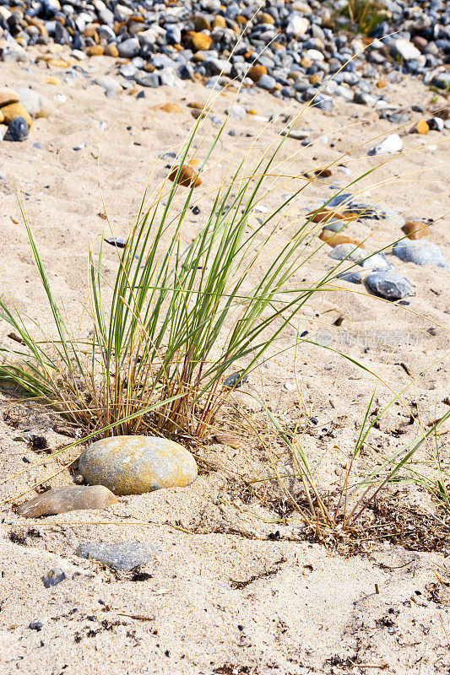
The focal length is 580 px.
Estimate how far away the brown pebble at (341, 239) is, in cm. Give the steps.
Endpoints: (319, 233), (364, 248)
Real size: about 25.4 cm
Size in the image = sqrt((364 - 319)^2 + (248 - 233)^2) = 47 px
Depth = focal length * real size / size in the image = 580 * 25.4 / 47 = 313.4 cm
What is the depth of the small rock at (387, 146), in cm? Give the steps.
Endpoints: (368, 153), (402, 147)
Real size: about 25.9 cm
Size in the image = sqrt((402 - 368)^2 + (153 - 147)^2) = 35 px
Depth = focal length * real size / size in the image = 580 * 25.9 / 35 = 429.2 cm
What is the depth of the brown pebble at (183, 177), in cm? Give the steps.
Endpoints: (168, 177), (200, 177)
Real size: about 17.9 cm
Size in the image = 200 - 168 = 32 px
Depth = focal length * real size / size in the image = 580 * 17.9 / 32 = 324.4 cm
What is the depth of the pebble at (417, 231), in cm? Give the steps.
Endpoints: (401, 229), (428, 229)
Real size: about 16.1 cm
Size in the image = 428 - 401 = 27 px
Depth = focal length * real size / size in the image = 580 * 16.1 / 27 = 345.9 cm
